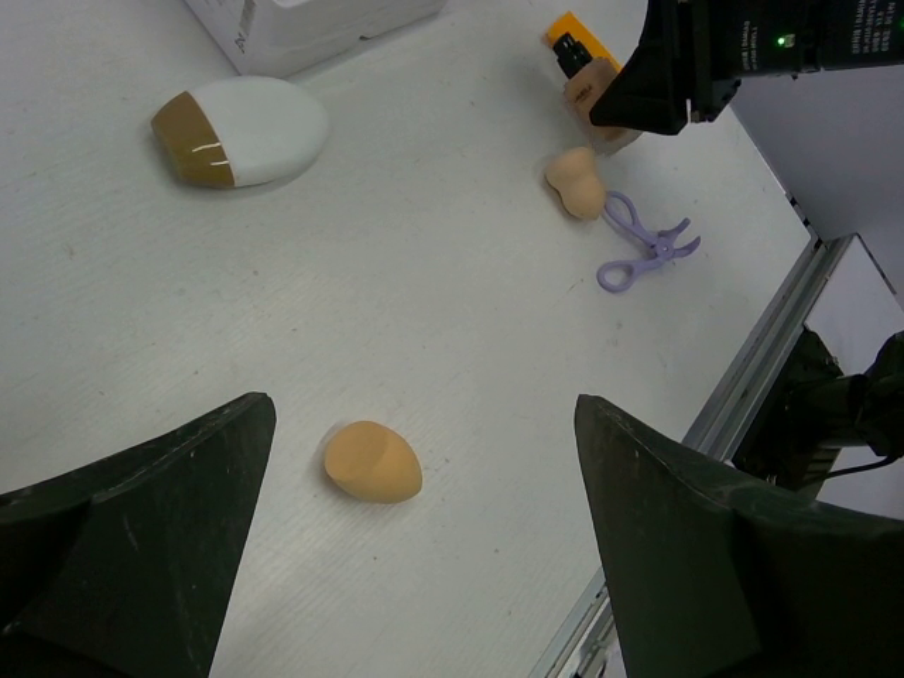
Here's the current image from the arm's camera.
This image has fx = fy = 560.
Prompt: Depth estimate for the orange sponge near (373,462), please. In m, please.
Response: Around 0.283 m.

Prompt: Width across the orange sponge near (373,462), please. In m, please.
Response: 0.051 m or so.

